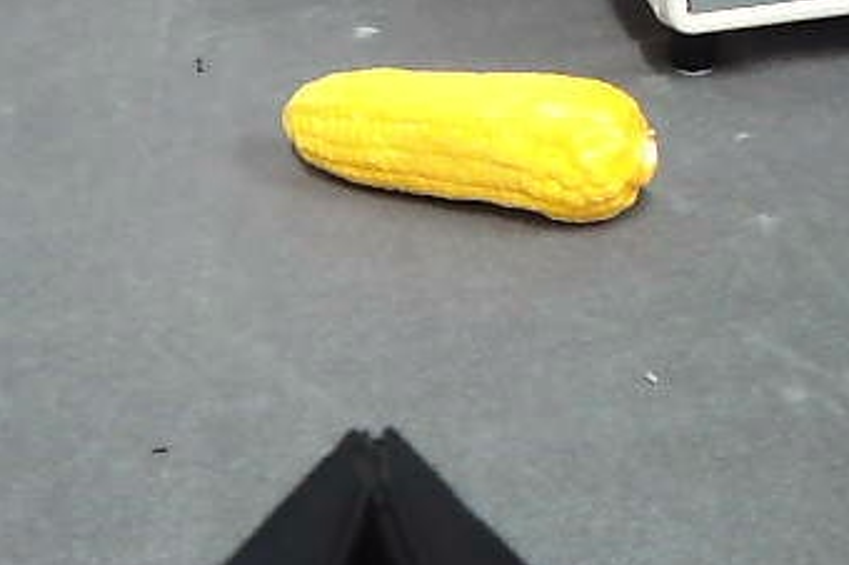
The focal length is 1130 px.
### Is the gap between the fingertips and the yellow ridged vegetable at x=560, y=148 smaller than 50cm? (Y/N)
Y

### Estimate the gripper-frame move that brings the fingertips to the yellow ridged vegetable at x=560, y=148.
right 5.8cm, down 2.5cm and forward 23.2cm

